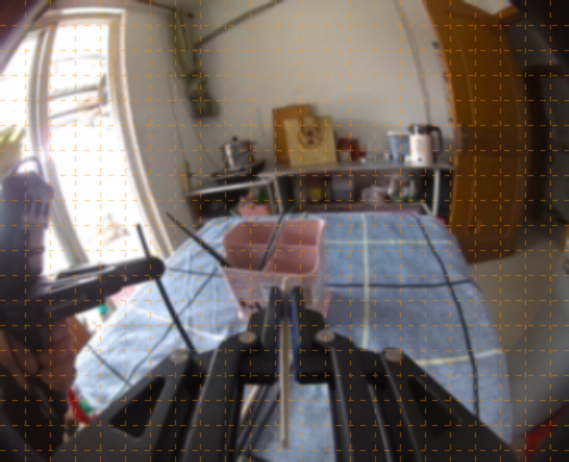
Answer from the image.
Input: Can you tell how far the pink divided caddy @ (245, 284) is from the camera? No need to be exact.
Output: I'd estimate 12 inches.
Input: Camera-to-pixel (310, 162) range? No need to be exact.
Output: I'd estimate 54 inches.
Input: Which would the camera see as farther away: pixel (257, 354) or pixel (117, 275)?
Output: The more distant is pixel (117, 275).
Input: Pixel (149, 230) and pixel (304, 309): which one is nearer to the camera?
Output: That would be pixel (304, 309).
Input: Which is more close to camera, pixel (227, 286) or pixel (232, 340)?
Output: Pixel (232, 340).
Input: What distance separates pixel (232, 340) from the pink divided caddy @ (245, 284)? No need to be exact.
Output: 9 inches
